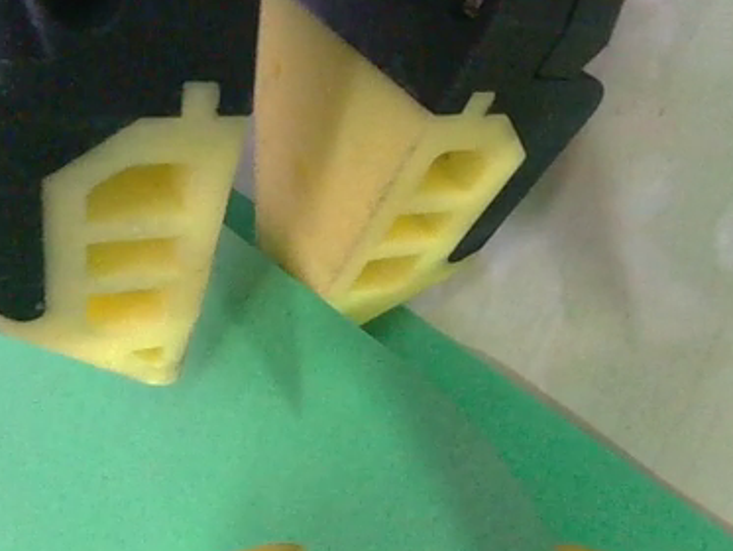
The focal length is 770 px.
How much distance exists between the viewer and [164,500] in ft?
0.498

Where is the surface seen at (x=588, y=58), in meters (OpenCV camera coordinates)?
(0.027, -0.026, 0.093)

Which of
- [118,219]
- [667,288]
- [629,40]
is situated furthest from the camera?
[629,40]

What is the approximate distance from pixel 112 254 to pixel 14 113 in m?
0.027

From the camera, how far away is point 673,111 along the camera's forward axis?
0.130 meters

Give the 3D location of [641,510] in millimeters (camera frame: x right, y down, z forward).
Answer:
(40, 34, 109)

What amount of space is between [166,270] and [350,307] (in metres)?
0.039

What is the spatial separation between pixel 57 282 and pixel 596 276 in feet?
0.270

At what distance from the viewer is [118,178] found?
82 mm

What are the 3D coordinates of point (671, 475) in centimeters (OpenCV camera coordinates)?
(4.4, 2.9, 10.9)

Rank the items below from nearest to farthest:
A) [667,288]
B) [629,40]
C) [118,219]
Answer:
[118,219] → [667,288] → [629,40]

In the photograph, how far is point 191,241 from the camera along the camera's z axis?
0.092m

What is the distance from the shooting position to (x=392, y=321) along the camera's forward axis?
5.61 inches

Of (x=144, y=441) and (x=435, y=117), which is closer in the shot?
(x=435, y=117)

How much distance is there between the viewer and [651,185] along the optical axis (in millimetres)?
127

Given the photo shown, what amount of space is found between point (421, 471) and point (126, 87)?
79 millimetres

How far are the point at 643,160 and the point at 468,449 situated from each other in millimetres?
57

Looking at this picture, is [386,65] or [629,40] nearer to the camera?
[386,65]

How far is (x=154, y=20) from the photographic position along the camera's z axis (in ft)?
0.219

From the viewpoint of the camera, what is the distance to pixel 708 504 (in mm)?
105

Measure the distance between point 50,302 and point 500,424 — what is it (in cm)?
7.1

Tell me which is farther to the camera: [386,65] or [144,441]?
[144,441]

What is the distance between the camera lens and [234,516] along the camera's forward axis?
0.465 feet
